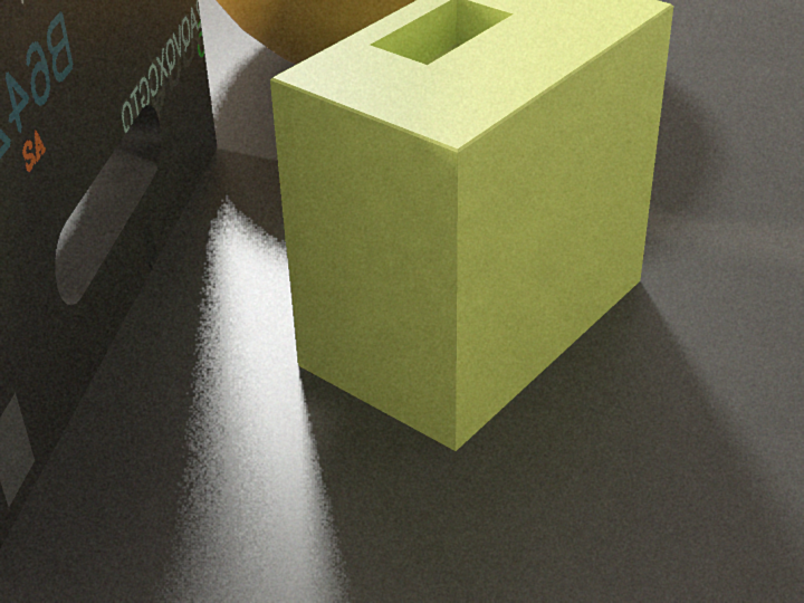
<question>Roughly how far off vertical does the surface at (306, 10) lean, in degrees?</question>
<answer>11</answer>
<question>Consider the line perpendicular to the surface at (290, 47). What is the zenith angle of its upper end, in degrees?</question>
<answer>57</answer>
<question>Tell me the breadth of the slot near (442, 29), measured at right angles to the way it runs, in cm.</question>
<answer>1.6</answer>
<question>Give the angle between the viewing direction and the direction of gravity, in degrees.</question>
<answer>52</answer>
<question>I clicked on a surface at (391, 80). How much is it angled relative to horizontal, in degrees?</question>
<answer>0</answer>
